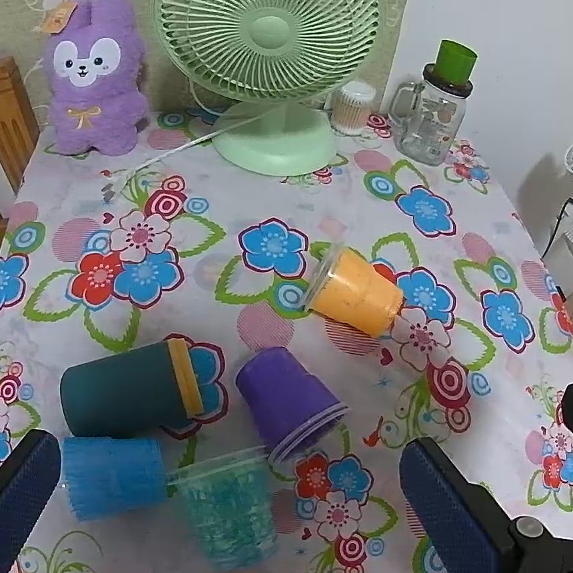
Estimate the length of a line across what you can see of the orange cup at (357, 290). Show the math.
Real span ≈ 5.7 cm
Edges: (341, 321), (371, 265)
Span in pixels = √((371 − 341)² + (321 − 265)²) = 64 px
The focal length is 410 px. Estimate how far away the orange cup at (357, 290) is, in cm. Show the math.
Distance = focal length × real span / span in pixels = 410 × 5.7 / 64 = 36.5 cm
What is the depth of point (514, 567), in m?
0.054
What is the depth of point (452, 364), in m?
0.364
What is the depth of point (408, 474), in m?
0.103
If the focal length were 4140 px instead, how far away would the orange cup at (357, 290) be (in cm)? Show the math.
Distance = focal length × real span / span in pixels = 4140 × 5.7 / 64 = 368.7 cm
